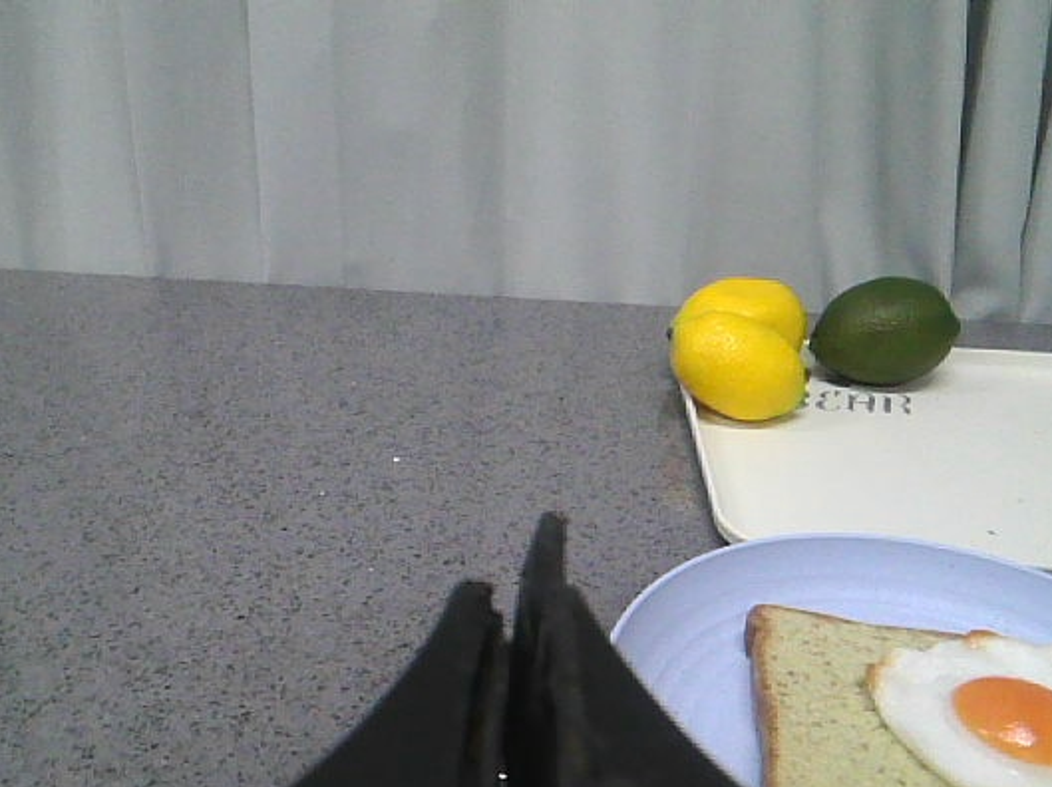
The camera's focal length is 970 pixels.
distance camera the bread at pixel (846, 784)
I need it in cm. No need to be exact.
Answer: Estimated at 29 cm.
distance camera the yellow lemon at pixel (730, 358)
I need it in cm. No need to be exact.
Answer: Estimated at 54 cm.
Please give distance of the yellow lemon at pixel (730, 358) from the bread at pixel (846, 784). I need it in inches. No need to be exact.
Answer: It's about 11 in.
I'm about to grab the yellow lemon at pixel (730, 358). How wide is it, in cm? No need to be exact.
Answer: roughly 5 cm
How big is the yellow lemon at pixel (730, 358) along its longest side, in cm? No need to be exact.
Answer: Maybe 8 cm.
